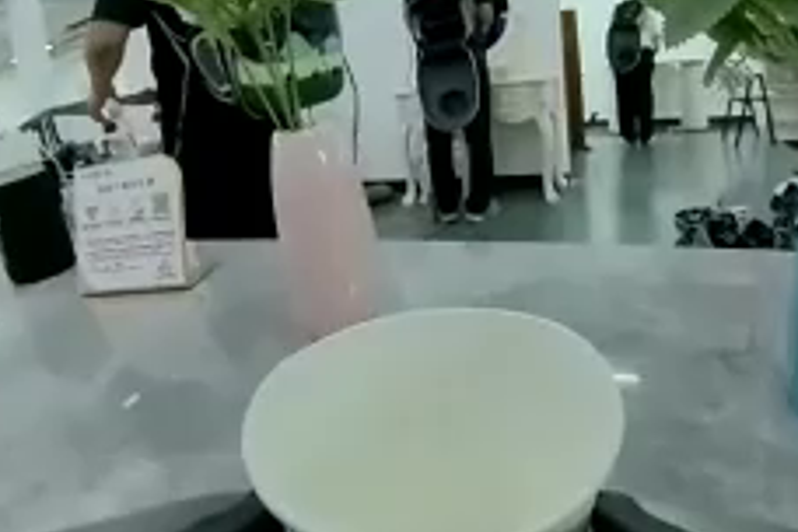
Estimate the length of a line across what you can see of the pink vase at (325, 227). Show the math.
Physical span ≈ 5.0 cm
Edges: (282, 237), (368, 219)
Span in the image = sqrt((368 - 282)^2 + (237 - 219)^2) = 88 px
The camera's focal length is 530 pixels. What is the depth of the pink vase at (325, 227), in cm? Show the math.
Depth = focal length * physical span / span in the image = 530 * 5.0 / 88 = 30.1 cm
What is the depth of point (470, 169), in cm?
301.7
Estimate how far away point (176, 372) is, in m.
0.296
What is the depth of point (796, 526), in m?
0.147
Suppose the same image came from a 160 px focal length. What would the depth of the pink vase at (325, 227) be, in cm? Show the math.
Depth = focal length * physical span / span in the image = 160 * 5.0 / 88 = 9.1 cm
